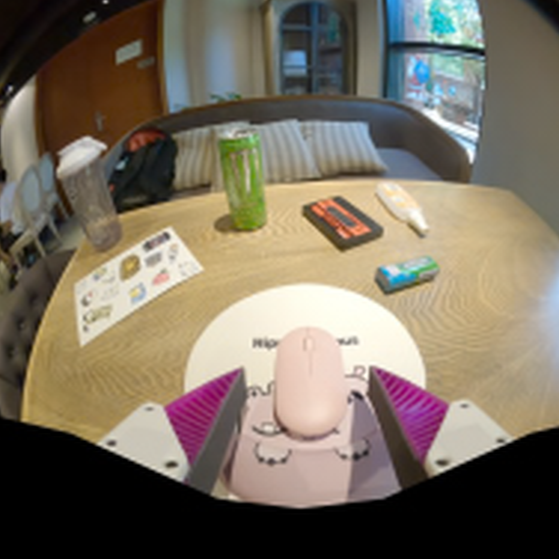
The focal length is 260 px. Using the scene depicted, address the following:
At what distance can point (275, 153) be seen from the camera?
1045 mm

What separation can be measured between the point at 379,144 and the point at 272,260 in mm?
1298

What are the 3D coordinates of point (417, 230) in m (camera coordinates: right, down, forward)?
(0.220, -0.078, 0.369)

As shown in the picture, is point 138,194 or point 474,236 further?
point 138,194

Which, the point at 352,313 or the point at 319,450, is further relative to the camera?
the point at 352,313

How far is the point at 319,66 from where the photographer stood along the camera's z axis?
1882 mm

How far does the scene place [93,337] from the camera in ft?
0.899

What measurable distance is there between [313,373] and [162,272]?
0.261 m

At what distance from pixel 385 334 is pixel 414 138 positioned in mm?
1386

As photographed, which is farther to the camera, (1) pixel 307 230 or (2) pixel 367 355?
(1) pixel 307 230

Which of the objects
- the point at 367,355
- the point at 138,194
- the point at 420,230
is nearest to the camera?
the point at 367,355

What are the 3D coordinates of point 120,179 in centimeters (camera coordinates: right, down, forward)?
(-77.6, -46.6, 100.6)

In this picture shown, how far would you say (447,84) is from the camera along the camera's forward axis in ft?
3.584

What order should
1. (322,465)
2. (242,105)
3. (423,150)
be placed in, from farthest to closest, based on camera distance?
(242,105) > (423,150) > (322,465)

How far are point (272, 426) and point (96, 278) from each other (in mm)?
366

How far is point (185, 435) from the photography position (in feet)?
0.278

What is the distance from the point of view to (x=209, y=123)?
1.231 m

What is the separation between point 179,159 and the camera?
3.724 feet

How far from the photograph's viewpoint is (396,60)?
4.641 feet

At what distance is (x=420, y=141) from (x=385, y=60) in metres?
1.251

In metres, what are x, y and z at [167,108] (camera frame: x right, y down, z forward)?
(-1.242, -1.802, 2.136)

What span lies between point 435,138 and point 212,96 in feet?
6.593

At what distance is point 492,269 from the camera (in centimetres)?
30.2
